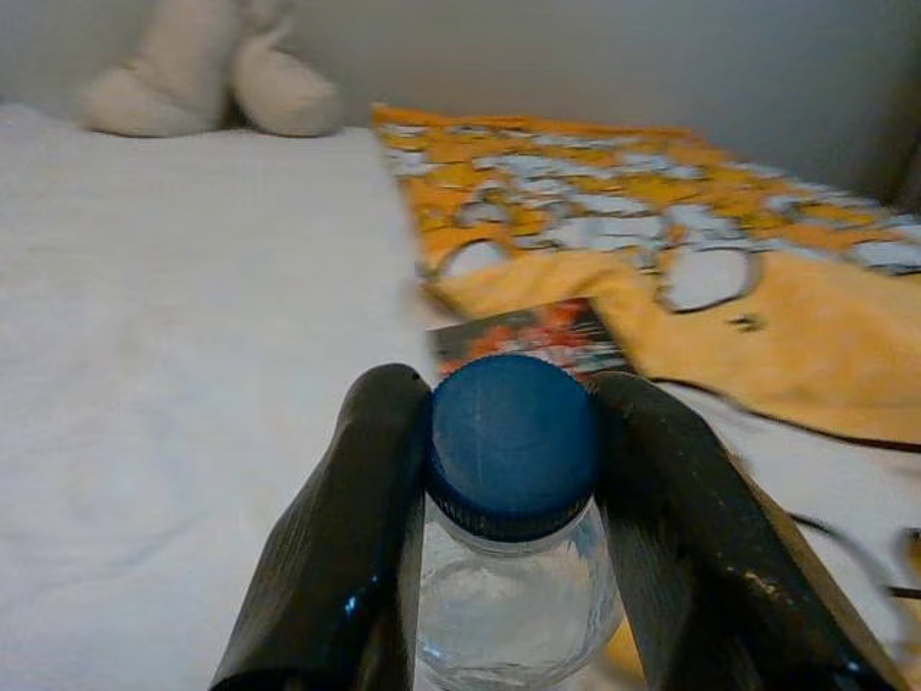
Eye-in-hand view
### How wide do my fingers need to spread to hold the blue cap at (513, 442) in inches? Leave out the unit.
1.0

